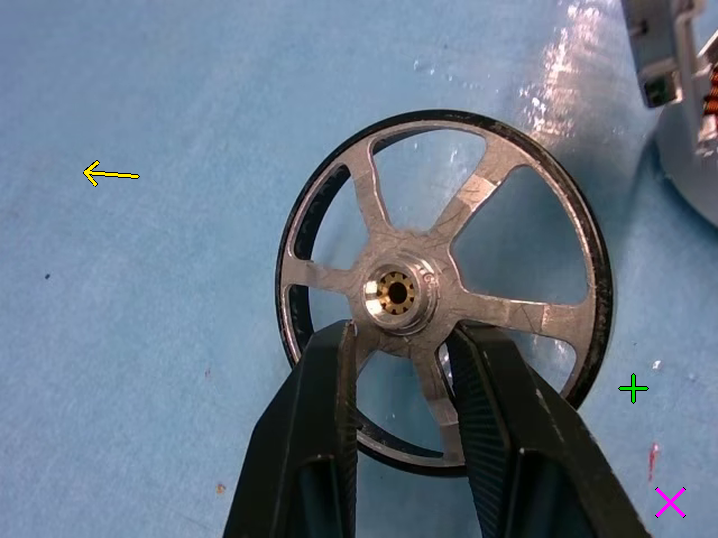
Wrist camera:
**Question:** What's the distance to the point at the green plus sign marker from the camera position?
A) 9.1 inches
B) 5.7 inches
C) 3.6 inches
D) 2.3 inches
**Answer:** B

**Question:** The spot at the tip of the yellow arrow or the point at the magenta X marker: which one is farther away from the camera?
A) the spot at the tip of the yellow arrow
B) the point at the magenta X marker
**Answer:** A

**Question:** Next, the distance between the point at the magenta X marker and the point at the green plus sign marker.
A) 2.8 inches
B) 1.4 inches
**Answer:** B

